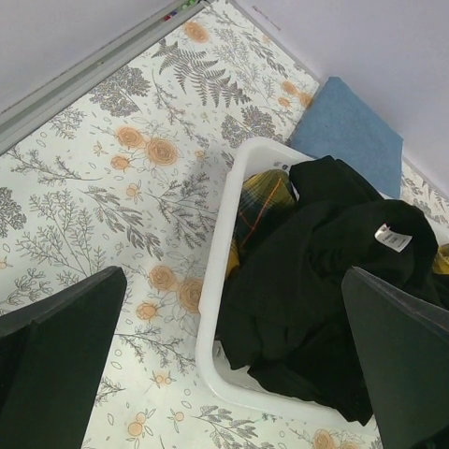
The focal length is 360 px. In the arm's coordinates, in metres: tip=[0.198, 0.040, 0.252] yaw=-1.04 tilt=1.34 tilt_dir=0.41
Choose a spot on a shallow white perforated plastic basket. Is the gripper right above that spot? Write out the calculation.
Shallow white perforated plastic basket: pixel (261, 154)
Spot straight below the gripper: (124, 344)
Error right in the image ≈ 0.103 m
Error up in the image ≈ 0.193 m
Image right, in the arm's axes = (cos(yaw), sin(yaw)) = (cos(-1.04), sin(-1.04)) = (0.506, -0.862)
Image up, in the arm's axes = (-sin(yaw), cos(yaw)) = (0.862, 0.506)
Move = error right × image right + error up × image up = 0.103 × (0.506, -0.862) + 0.193 × (0.862, 0.506) = (0.218, 0.009) m
Goal = tip + move = (0.198, 0.040) + (0.218, 0.009) = (0.416, 0.049) m
Length of the move = √(0.218² + 0.009²) = 0.218 m
Lined up (within 0.02 m)? 0.218 ≥ 0.02, so no
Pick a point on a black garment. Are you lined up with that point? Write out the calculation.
Black garment: pixel (283, 326)
Spot straight below the gripper: (124, 344)
Error right in the image ≈ 0.110 m
Error up in the image ≈ 0.008 m
Image right, in the arm's axes = (cos(yaw), sin(yaw)) = (cos(-1.04), sin(-1.04)) = (0.506, -0.862)
Image up, in the arm's axes = (-sin(yaw), cos(yaw)) = (0.862, 0.506)
Move = error right × image right + error up × image up = 0.110 × (0.506, -0.862) + 0.008 × (0.862, 0.506) = (0.063, -0.091) m
Goal = tip + move = (0.198, 0.040) + (0.063, -0.091) = (0.261, -0.051) m
Length of the move = √(0.063² + (-0.091)²) = 0.111 m
Lined up (within 0.02 m)? 0.111 ≥ 0.02, so no
